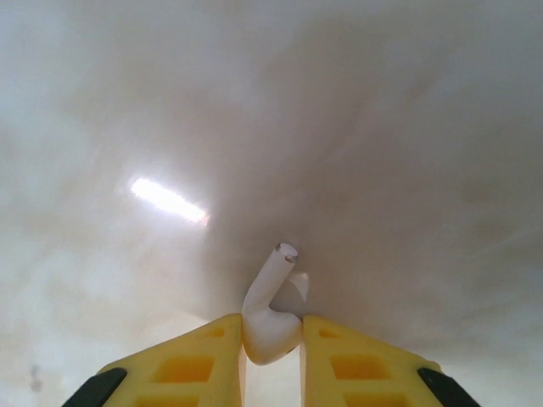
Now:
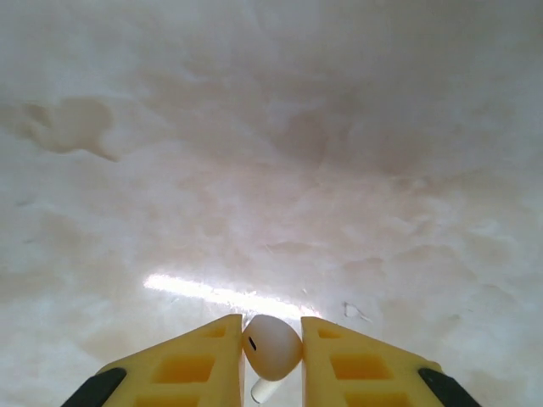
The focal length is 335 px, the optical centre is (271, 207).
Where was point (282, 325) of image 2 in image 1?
moved
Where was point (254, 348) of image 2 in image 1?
moved
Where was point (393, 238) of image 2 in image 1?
[429, 311]
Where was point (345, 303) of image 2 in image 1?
hidden
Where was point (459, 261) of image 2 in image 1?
[530, 378]
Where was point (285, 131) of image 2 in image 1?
[285, 45]
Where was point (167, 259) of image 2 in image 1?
[30, 228]
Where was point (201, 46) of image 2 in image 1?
out of view
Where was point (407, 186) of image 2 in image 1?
[498, 234]
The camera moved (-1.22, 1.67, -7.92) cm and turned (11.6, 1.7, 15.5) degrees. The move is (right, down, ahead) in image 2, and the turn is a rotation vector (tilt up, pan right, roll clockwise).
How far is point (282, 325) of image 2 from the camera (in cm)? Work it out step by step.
Match in image 1: it moved, so can't triangulate
Depth by eye: about 8.6 cm
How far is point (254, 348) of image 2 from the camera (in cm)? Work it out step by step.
Match in image 1: it moved, so can't triangulate
Depth by eye: about 8.3 cm
